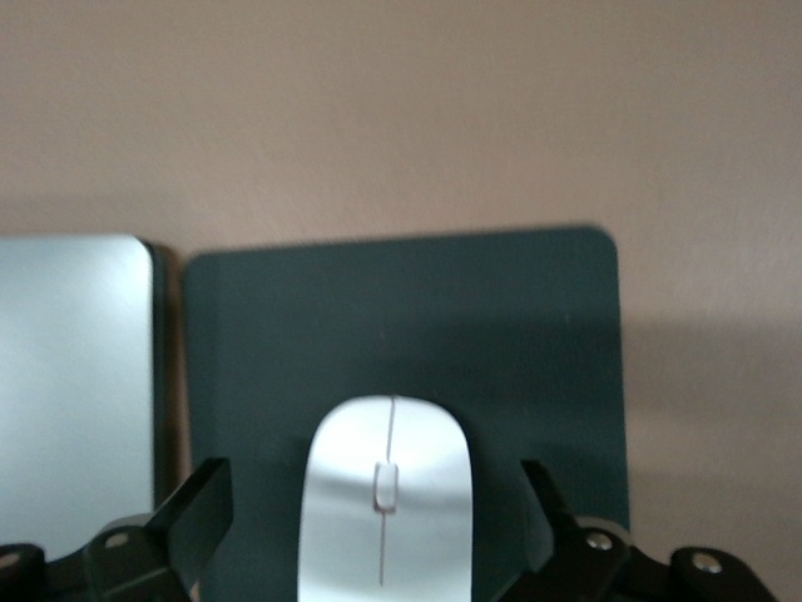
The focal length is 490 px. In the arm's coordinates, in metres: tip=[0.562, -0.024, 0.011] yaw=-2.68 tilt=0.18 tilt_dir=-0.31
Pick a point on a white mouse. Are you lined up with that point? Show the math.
White mouse: at (390, 503)
Spot straight below the gripper: (374, 490)
Offset right in the image ≈ 0.007 m
Offset up in the image ≈ -0.002 m
Image right, in the arm's axes = (cos(yaw), sin(yaw)) = (cos(-2.68), sin(-2.68)) = (-0.895, -0.445)
Image up, in the arm's axes = (-sin(yaw), cos(yaw)) = (0.445, -0.895)
Move = offset right × image right + offset up × image up = 0.007 × (-0.895, -0.445) + (-0.002) × (0.445, -0.895) = (-0.007, -0.001) m
New position = tip + move = (0.562, -0.024) + (-0.007, -0.001) = (0.555, -0.025) m
Distance to move = √((-0.007)² + (-0.001)²) = 0.007 m
Lined up (within 0.02 m)? 0.007 < 0.02, so yes
